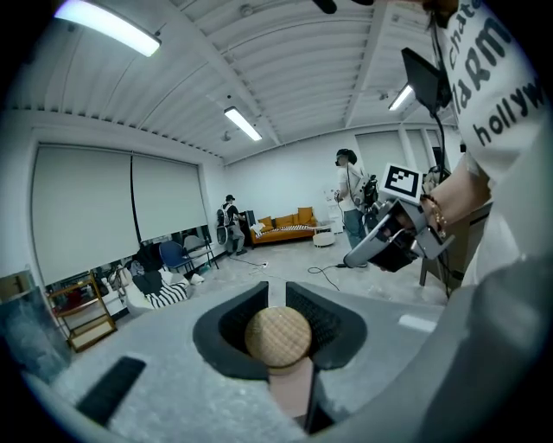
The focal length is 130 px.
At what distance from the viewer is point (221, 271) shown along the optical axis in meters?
2.335

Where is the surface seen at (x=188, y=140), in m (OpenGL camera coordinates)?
(-2.047, 1.796, -2.424)

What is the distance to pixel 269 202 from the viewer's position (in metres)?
3.862

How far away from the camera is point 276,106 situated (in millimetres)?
2118

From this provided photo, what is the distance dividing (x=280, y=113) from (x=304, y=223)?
8.875 feet

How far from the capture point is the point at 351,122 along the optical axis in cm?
281.1

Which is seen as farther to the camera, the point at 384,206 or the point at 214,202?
the point at 214,202

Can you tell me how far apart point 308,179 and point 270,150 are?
145.2 cm

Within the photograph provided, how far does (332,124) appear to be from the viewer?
2.979m

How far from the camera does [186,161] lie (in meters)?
2.749

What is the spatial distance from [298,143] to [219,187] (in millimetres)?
2663

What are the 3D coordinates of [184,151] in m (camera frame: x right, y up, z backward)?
(-2.200, 1.573, -2.524)

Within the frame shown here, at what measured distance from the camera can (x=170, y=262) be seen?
6.113 feet

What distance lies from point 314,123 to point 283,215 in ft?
8.721

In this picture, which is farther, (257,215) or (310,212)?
(257,215)

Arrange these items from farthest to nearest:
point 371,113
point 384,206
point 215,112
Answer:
1. point 371,113
2. point 215,112
3. point 384,206

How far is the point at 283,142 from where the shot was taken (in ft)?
11.136

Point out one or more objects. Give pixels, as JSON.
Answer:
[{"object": "container", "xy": [278, 335]}]
